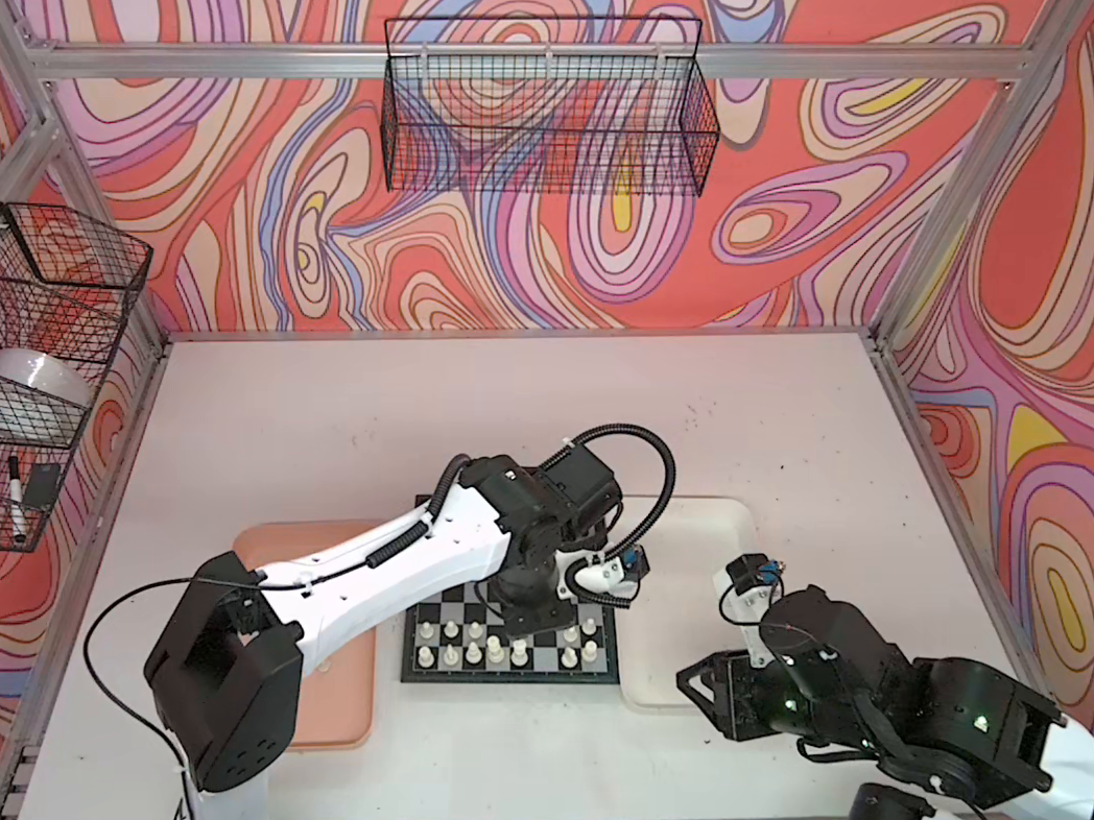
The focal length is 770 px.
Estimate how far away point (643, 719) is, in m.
0.86
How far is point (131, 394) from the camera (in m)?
1.21
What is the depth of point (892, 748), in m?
0.51
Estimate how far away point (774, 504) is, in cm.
104.0
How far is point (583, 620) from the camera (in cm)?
89.7
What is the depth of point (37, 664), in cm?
94.0
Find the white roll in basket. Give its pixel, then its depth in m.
(28, 393), 0.711 m
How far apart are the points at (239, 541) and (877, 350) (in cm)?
104.5
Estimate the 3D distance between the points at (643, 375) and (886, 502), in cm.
39.1
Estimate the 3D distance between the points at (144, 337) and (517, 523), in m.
0.90
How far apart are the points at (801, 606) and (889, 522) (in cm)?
55.4
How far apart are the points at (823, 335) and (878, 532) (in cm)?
38.8
